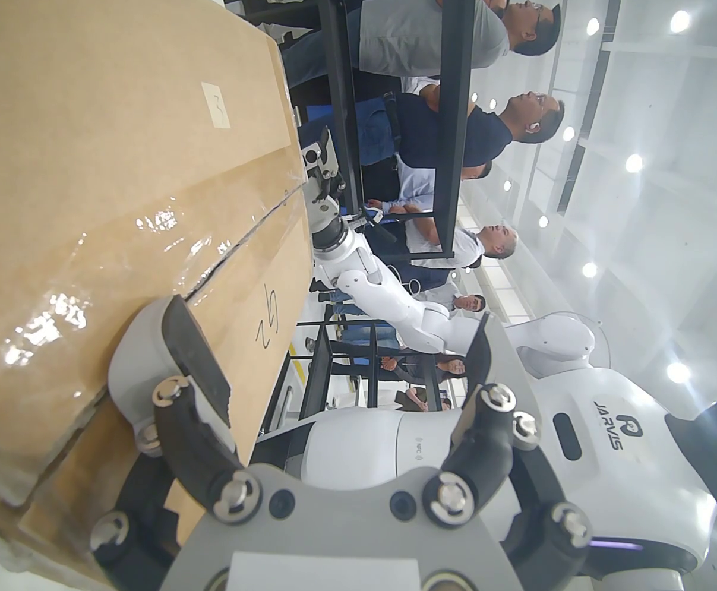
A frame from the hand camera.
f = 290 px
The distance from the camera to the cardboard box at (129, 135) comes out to 9.0 centimetres.
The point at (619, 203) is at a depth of 395.7 centimetres.
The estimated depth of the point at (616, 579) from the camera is 31.8 centimetres.
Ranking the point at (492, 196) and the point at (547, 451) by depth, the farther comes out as the point at (492, 196).
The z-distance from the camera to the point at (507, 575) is 4.7 centimetres.
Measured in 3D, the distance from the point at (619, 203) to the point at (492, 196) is 241.6 centimetres.
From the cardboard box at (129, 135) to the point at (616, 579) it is 63.0 centimetres.
